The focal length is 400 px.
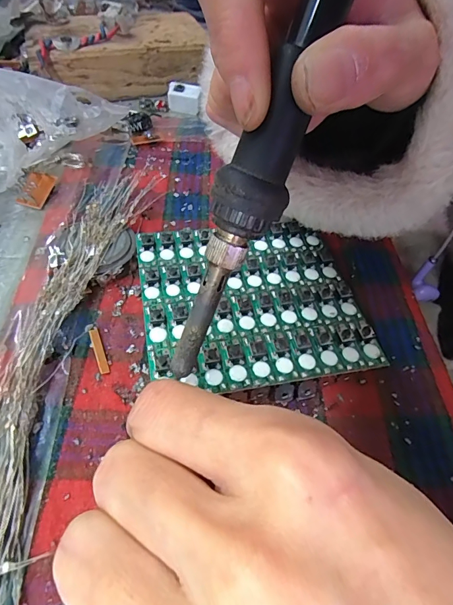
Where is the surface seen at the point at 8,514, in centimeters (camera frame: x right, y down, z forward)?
(-7.0, 6.6, 13.3)

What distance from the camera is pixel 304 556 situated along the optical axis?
69 millimetres

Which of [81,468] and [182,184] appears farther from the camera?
[182,184]

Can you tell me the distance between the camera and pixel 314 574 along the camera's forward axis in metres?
0.068

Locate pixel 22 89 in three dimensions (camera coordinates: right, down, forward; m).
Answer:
(-0.122, -0.127, 0.222)

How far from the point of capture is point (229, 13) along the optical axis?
0.305 ft

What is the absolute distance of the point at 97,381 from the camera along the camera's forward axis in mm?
167

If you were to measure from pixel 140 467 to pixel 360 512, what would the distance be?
4.7cm

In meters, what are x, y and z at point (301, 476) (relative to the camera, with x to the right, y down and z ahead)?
(0.012, 0.029, 0.072)

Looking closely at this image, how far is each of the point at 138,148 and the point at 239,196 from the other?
183 millimetres

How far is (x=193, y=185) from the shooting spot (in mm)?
250

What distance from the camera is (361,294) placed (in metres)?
0.207

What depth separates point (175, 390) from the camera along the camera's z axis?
0.333 feet

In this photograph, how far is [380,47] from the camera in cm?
9.7

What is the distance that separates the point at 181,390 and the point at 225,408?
1.5 centimetres

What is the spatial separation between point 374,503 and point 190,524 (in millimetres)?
33

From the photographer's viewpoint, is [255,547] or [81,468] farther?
[81,468]

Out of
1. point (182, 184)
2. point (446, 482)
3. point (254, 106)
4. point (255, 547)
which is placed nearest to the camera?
point (255, 547)

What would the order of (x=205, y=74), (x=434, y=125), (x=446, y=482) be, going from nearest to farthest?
(x=434, y=125) → (x=446, y=482) → (x=205, y=74)

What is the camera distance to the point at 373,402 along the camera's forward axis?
17.3 centimetres

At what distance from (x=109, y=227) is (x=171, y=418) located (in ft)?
0.443

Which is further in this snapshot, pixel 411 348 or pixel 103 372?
pixel 411 348

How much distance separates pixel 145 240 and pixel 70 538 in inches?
5.08
